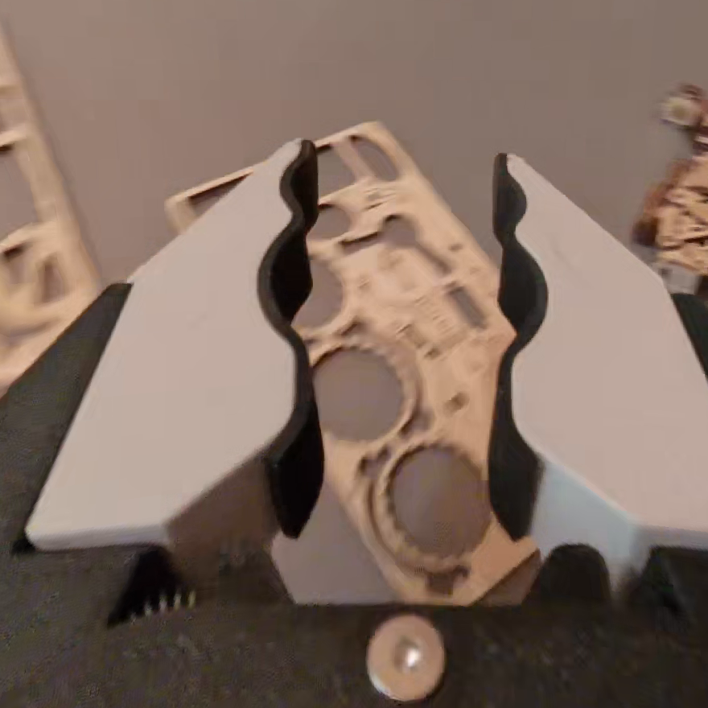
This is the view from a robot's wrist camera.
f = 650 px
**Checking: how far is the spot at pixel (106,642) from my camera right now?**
Looks like 5.9cm.

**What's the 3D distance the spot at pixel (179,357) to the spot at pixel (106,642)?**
Straight line: 3.5cm.

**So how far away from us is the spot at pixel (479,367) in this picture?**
It's 22.5cm away.

